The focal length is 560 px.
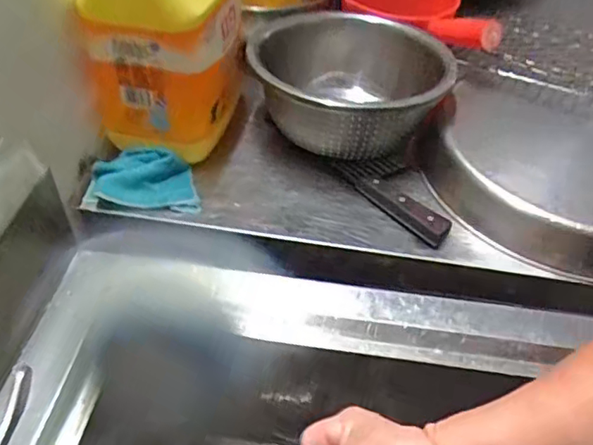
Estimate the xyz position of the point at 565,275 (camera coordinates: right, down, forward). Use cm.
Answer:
(27.5, 5.4, 57.3)

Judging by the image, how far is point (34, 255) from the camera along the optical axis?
53.8 centimetres

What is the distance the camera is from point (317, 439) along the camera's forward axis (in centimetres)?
44.6

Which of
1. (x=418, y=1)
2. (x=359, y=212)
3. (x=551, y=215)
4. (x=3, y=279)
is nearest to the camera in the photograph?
(x=3, y=279)

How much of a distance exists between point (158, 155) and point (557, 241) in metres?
0.440

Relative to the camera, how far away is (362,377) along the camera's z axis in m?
0.537

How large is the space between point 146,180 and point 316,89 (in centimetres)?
28.6

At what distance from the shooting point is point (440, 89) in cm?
64.0

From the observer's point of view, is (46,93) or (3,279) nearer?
(3,279)

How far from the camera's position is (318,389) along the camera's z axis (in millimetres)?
545

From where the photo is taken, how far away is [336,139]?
638 mm

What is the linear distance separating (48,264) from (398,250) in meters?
0.354

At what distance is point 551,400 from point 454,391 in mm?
146

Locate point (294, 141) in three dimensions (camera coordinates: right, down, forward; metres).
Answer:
(-0.003, -0.098, 0.683)

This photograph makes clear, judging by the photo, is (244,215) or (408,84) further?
(408,84)

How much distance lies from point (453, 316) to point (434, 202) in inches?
5.75

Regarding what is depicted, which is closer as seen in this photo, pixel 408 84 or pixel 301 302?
pixel 301 302

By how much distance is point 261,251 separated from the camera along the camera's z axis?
0.612m

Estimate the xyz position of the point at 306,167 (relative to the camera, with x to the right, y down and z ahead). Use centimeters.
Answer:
(1.2, -6.6, 67.2)

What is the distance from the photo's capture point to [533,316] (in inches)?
21.21

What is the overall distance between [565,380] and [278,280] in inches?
10.69

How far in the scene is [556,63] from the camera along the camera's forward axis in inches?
28.05

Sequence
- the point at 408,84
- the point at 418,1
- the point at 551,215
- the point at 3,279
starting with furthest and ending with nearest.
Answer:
the point at 418,1
the point at 408,84
the point at 551,215
the point at 3,279
